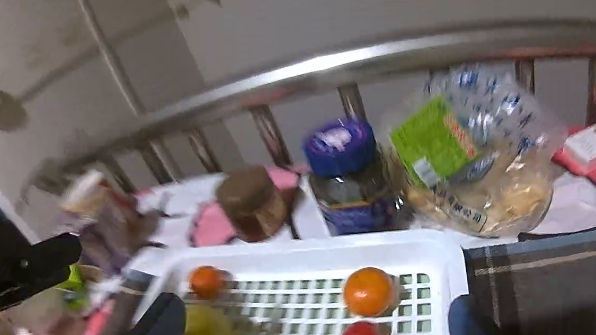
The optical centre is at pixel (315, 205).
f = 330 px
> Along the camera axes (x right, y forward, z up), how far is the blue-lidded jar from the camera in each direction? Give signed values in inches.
(1.2, 10.6, 0.7)
